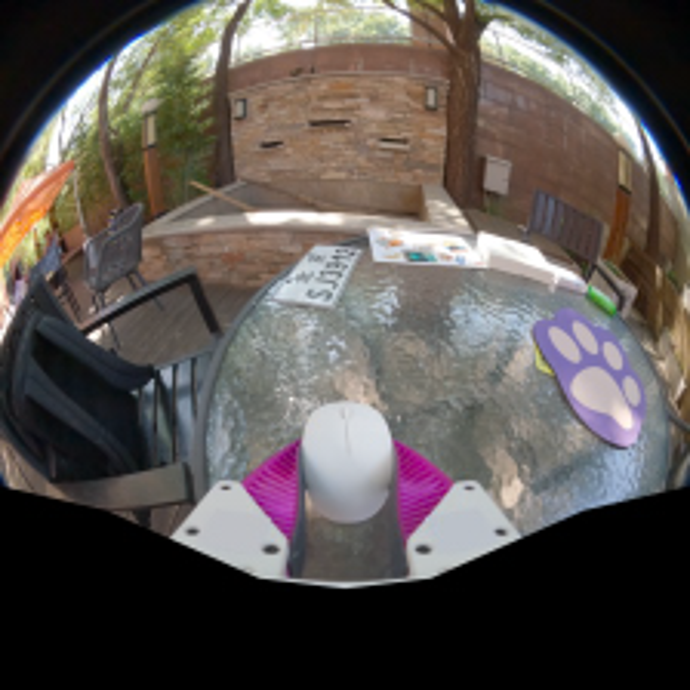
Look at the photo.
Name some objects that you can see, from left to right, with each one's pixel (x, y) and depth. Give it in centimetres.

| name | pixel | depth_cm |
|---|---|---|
| white printed paper | [321, 275] | 38.7 |
| white printed paper | [420, 247] | 46.7 |
| gray electrical box | [497, 170] | 221.9 |
| white box | [500, 254] | 41.5 |

